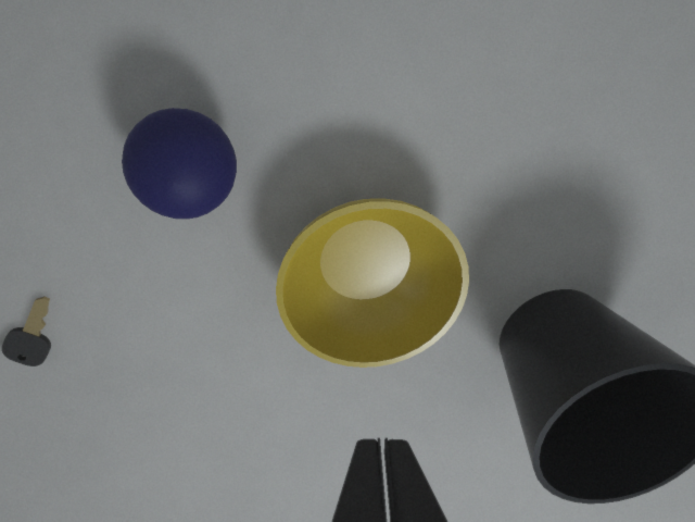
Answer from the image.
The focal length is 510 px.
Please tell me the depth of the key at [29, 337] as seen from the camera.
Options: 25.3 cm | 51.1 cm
25.3 cm

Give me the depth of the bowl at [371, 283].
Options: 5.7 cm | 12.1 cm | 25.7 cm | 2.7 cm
25.7 cm

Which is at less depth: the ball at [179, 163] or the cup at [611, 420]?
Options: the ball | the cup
the ball

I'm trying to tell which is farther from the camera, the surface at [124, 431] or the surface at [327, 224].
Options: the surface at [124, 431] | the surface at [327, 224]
the surface at [124, 431]

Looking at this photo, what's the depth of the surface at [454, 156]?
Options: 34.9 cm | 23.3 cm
23.3 cm

